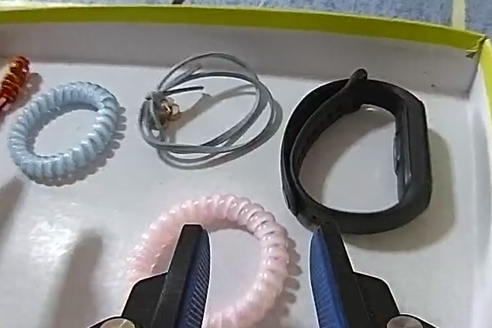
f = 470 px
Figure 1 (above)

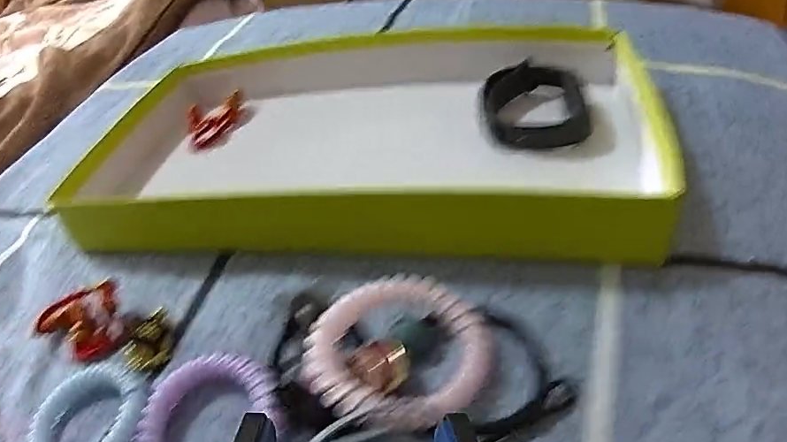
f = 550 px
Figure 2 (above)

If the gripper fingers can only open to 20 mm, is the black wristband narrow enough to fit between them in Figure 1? No.
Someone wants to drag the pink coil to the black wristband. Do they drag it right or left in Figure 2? Right.
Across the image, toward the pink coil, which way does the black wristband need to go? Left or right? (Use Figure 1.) Left.
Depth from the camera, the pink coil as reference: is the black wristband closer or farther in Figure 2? Farther.
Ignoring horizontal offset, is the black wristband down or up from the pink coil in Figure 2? Up.
